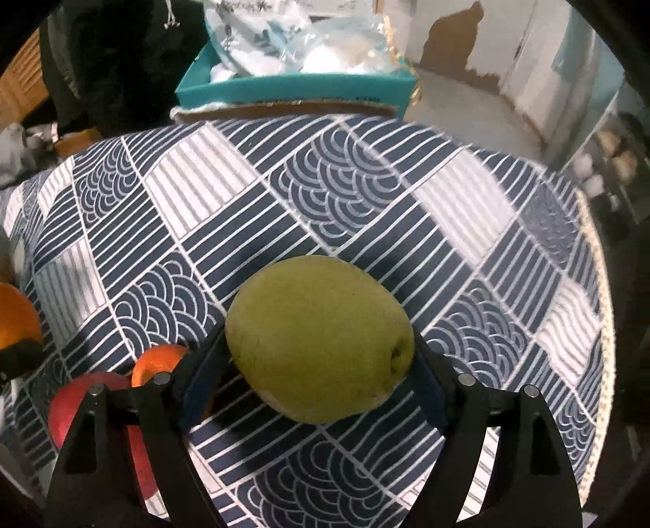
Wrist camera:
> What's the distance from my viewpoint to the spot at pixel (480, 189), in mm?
about 160 millimetres
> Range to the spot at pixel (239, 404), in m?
about 0.122 metres
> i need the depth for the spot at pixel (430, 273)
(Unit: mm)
about 150 millimetres
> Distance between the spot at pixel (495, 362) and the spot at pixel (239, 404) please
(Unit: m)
about 0.164 metres
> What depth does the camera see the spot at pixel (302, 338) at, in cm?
about 8.4 centimetres
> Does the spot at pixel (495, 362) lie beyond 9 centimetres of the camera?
yes
